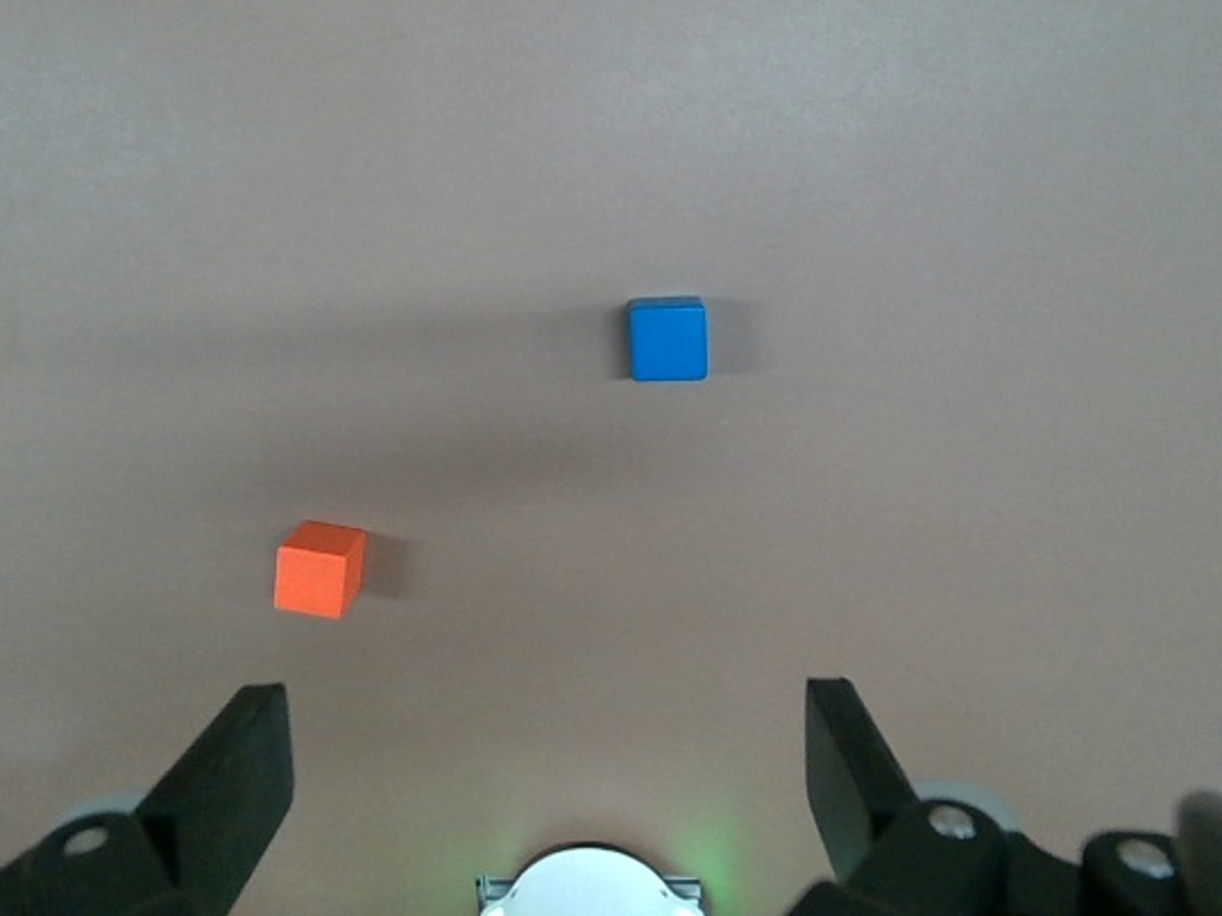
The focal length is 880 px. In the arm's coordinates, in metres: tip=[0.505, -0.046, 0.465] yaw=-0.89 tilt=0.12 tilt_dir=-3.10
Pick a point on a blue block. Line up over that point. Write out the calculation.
Blue block: at (667, 338)
Spot straight below the gripper: (630, 328)
Gap right in the image ≈ 0.024 m
Gap up in the image ≈ -0.007 m
Image right, in the arm's axes = (cos(yaw), sin(yaw)) = (cos(-0.89), sin(-0.89)) = (0.629, -0.777)
Image up, in the arm's axes = (-sin(yaw), cos(yaw)) = (0.777, 0.629)
Move = gap right * image right + gap up * image up = 0.024 * (0.629, -0.777) + (-0.007) * (0.777, 0.629) = (0.010, -0.023) m
Target = tip + move = (0.505, -0.046) + (0.010, -0.023) = (0.515, -0.069) m
Distance to move = sqrt(0.010^2 + (-0.023)^2) = 0.025 m
Lined up before the move (within 0.02 m)? 0.025 >= 0.02, so no
